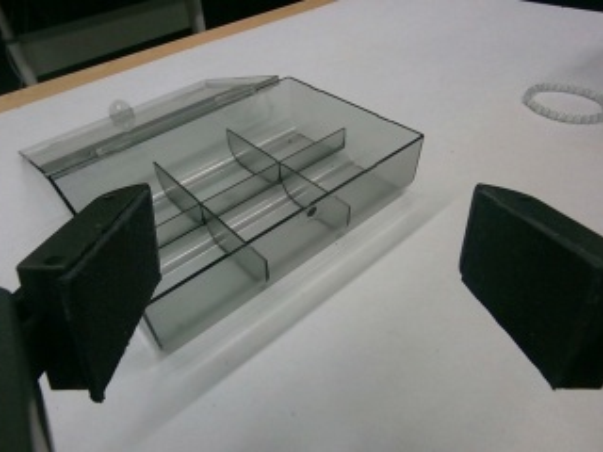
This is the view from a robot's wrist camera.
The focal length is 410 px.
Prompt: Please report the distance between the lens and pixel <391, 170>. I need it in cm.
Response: 23.8 cm.

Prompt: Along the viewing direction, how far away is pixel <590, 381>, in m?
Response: 0.078 m.

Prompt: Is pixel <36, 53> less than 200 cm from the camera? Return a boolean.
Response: True

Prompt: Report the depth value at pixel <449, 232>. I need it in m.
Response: 0.248 m.

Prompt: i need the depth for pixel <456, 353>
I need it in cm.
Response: 19.1 cm.

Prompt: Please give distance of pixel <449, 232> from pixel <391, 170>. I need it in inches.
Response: 2.1 in.

